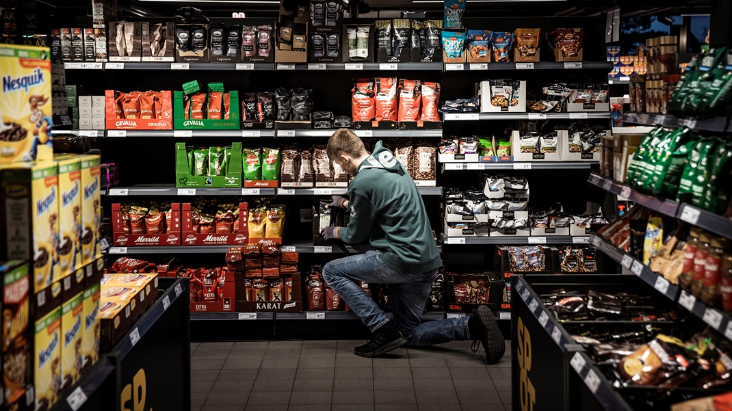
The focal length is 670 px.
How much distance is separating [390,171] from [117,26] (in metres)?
2.37

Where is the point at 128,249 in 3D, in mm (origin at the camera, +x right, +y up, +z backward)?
(-1835, -338, -5137)

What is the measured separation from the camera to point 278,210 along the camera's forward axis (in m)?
5.18

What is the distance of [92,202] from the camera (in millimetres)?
2186

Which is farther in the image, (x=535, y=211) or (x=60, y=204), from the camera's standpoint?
(x=535, y=211)

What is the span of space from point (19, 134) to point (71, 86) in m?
3.50

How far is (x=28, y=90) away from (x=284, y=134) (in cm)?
319

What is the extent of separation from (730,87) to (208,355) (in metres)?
3.89

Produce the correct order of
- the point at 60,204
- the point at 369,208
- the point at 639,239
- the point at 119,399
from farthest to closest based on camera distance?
the point at 369,208
the point at 639,239
the point at 119,399
the point at 60,204

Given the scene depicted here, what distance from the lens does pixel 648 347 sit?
2236 millimetres

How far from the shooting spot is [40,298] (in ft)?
5.81

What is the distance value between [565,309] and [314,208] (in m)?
2.62

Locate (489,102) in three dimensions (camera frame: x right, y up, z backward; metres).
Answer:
(0.94, 0.78, -5.04)

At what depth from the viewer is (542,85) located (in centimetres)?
543

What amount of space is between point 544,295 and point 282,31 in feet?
9.41

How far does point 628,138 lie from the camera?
3117 millimetres

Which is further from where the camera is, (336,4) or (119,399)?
(336,4)

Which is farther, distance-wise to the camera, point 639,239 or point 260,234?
point 260,234

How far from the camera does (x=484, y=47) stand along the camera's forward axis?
5.01m

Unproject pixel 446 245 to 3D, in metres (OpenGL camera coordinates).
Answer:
(0.68, -0.34, -5.66)

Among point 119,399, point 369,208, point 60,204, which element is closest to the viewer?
point 60,204

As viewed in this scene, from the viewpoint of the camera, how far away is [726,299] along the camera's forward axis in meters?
2.03

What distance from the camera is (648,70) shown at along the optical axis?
3207mm
